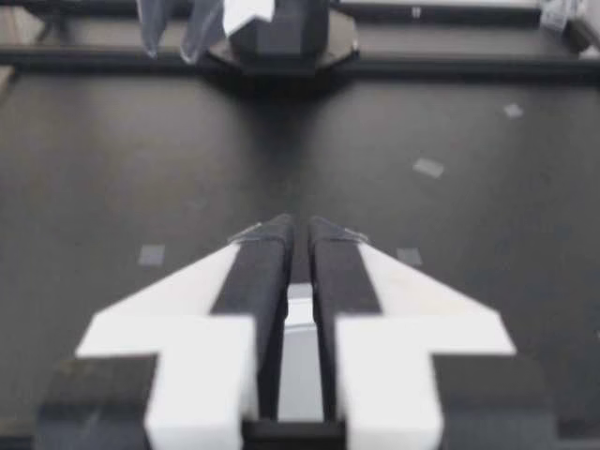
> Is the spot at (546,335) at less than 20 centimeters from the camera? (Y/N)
N
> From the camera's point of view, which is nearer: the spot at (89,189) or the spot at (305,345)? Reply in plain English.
Looking at the spot at (89,189) and the spot at (305,345), the camera sits closer to the spot at (305,345).
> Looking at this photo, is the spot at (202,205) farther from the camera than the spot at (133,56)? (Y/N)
N
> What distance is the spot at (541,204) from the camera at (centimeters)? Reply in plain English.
From the lens, the spot at (541,204) is about 57.8 centimeters away.
